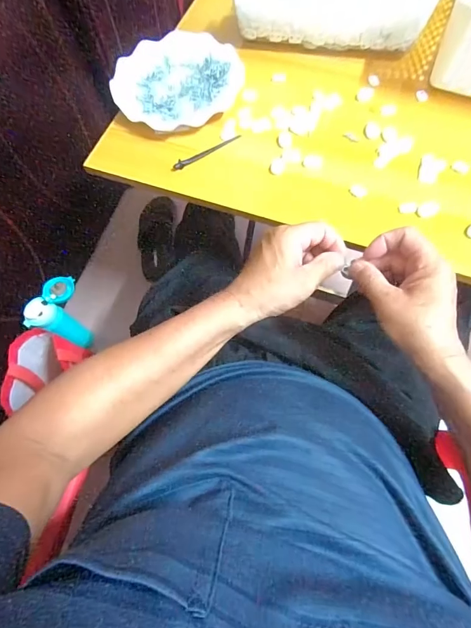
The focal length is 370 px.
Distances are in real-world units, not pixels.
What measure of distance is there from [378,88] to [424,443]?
477 millimetres

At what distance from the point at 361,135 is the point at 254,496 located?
46.2 cm

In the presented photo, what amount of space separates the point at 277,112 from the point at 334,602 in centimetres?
53.6

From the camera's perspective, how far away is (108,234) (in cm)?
97.0

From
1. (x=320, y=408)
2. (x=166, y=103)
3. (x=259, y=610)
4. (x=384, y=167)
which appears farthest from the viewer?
(x=166, y=103)

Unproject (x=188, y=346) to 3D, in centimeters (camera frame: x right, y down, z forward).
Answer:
(-4.3, 2.9, 33.4)

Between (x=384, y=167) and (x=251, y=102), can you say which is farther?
(x=251, y=102)

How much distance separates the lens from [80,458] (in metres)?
0.324

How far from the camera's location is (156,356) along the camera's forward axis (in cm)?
32.8

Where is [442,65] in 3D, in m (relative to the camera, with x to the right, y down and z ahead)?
(0.274, -0.330, 0.491)

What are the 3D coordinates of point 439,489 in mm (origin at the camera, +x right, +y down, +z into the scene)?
(221, 190, 401)

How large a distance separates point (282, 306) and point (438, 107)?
1.304 ft

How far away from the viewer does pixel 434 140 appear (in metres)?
0.486

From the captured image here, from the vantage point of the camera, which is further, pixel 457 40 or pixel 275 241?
pixel 457 40

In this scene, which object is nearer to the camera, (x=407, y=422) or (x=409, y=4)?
(x=407, y=422)

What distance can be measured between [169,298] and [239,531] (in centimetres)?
38.1

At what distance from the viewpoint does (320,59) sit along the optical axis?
1.837ft

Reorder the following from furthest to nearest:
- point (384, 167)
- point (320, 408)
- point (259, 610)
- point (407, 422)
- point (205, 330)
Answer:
1. point (384, 167)
2. point (407, 422)
3. point (320, 408)
4. point (205, 330)
5. point (259, 610)

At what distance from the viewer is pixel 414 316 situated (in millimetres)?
322

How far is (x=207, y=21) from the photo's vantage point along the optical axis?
1.959 ft

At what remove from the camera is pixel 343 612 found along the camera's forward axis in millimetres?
178

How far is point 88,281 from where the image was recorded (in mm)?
966

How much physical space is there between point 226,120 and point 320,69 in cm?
16.9
